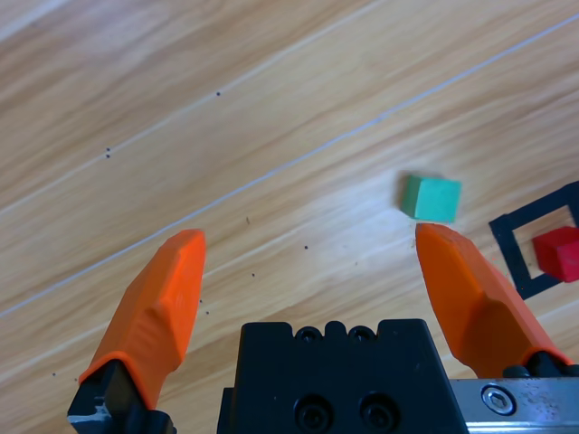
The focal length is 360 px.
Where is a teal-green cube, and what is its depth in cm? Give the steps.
Position in the image: (431, 199)
Edge pixels: (404, 195), (458, 202)
Apparent span = √((458 − 404)² + (202 − 195)²) = 54 px
Real span ≈ 5.2 cm
Depth = focal length × real span ÷ apparent span = 360 × 5.2 ÷ 54 = 34.7 cm
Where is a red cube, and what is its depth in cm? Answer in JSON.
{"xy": [555, 246], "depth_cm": 35.2}
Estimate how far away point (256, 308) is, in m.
0.410
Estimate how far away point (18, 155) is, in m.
0.383
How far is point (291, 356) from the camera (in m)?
0.072
